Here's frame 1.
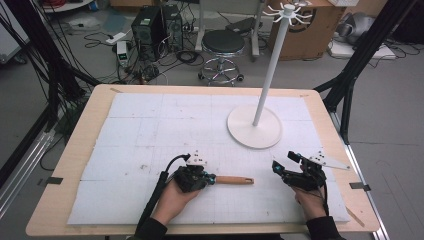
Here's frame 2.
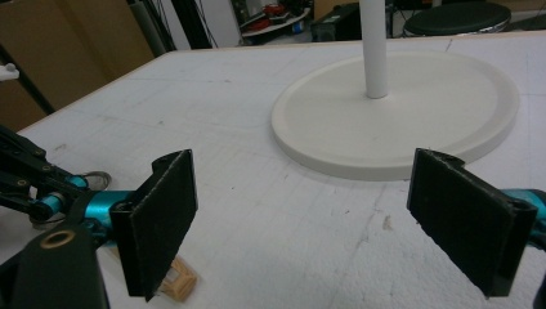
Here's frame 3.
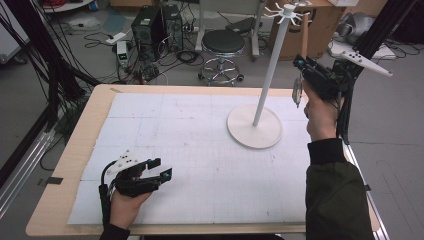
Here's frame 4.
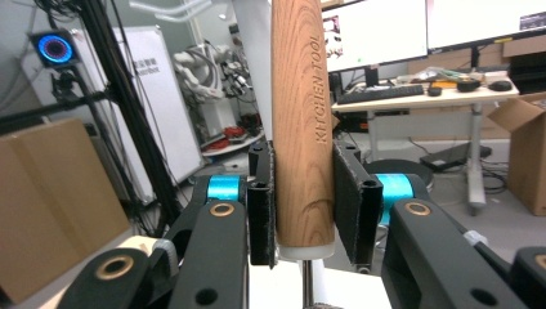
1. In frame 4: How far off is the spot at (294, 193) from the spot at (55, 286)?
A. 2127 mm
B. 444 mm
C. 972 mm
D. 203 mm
A
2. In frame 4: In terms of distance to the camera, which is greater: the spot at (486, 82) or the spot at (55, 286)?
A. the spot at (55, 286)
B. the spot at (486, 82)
A
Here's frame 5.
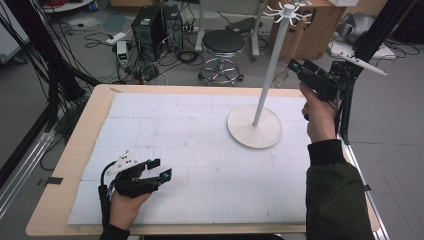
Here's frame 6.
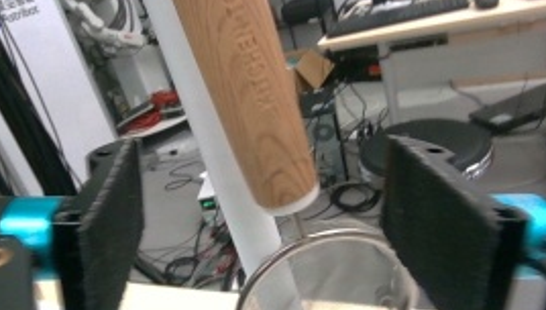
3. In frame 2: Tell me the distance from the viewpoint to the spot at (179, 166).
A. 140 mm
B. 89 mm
B
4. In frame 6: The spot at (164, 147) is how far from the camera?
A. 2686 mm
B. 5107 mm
A
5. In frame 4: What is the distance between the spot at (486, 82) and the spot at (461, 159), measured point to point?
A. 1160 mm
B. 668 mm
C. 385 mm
B
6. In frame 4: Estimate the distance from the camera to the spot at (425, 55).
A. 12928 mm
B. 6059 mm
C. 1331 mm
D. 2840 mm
C
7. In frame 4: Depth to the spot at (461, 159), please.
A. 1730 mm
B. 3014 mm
A
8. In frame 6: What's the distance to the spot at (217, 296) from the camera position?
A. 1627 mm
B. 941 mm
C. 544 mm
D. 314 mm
C
